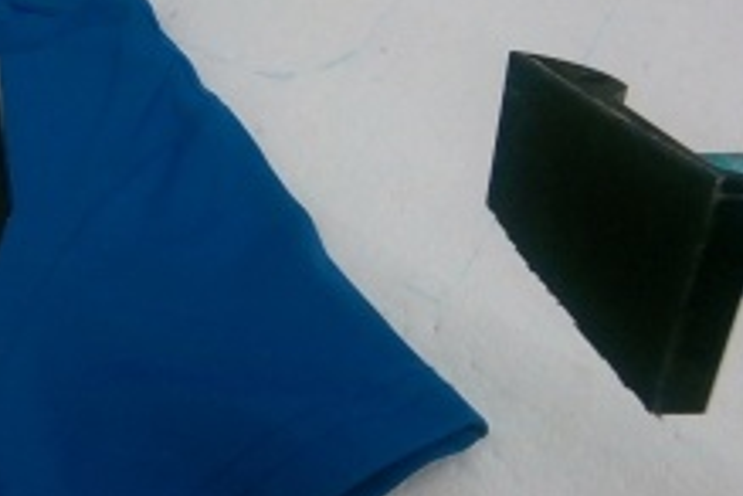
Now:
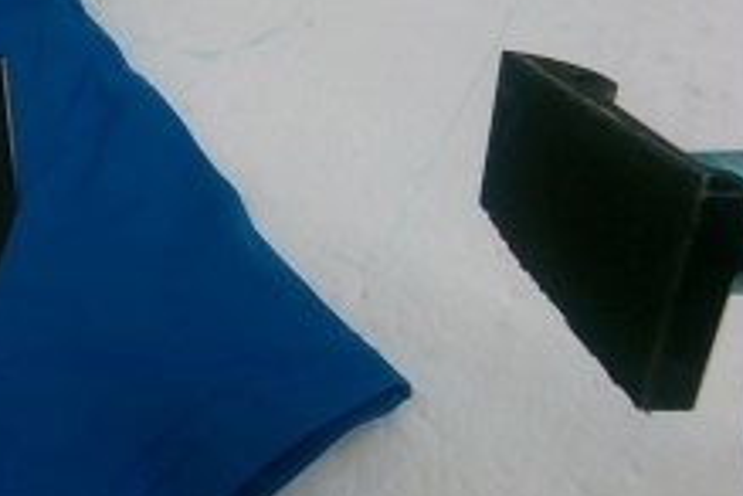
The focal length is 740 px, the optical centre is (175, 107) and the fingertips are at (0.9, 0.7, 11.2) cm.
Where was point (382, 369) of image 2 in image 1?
[457, 405]
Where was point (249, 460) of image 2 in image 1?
[322, 489]
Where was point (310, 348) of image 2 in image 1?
[384, 379]
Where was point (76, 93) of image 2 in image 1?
[150, 109]
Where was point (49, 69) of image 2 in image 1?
[123, 84]
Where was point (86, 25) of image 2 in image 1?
[161, 41]
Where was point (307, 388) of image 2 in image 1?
[378, 421]
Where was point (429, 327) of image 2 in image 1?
[503, 365]
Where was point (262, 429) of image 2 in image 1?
[336, 459]
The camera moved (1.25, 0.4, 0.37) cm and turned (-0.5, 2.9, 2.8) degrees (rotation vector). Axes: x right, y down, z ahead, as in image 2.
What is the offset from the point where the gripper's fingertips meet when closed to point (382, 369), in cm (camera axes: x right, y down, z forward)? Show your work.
Match in image 1: (457, 405)
Lens distortion: small
Without the rotation = (457, 405) rotated by (0.5, -2.9, -2.8) degrees = (428, 379)
Parallax in x = 428 - 382 = 46 px
Pixels from centre = 428 - 175 = 253 px
Depth = (focal length * move right - pixels from centre * move ahead) / parallax = (740 * 1.25 - 253 * 0.37) / 46 = (925 - 93.61) / 46 = 831.39 / 46 = 18.1 cm
Right of the camera = (x - centre x) * depth / focal length = (382 - 175) * 18.1 / 740 = 5.1 cm
Down from the camera = (y - centre y) * depth / focal length = (369 - 107) * 18.1 / 740 = 6.4 cm
Offset = (right, down, depth) - fingertips = (5.1, 6.4, 18.1) - (0.9, 0.7, 11.2) = (4.2, 5.7, 6.9) cm
Would the fingertips close on that exact spot? no
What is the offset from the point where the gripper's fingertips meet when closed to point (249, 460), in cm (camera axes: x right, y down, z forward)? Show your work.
Match in image 1: (322, 489)
Lens distortion: small
Without the rotation = (322, 489) rotated by (0.5, -2.9, -2.8) degrees = (301, 471)
Parallax in x = 301 - 249 = 52 px
Pixels from centre = 301 - 175 = 126 px
Depth = (focal length * move right - pixels from centre * move ahead) / parallax = (740 * 1.25 - 126 * 0.37) / 52 = (925 - 46.62) / 52 = 878.38 / 52 = 16.9 cm
Right of the camera = (x - centre x) * depth / focal length = (249 - 175) * 16.9 / 740 = 1.7 cm
Down from the camera = (y - centre y) * depth / focal length = (460 - 107) * 16.9 / 740 = 8.1 cm
Offset = (right, down, depth) - fingertips = (1.7, 8.1, 16.9) - (0.9, 0.7, 11.2) = (0.8, 7.4, 5.7) cm
Would the fingertips close on that exact spot? no
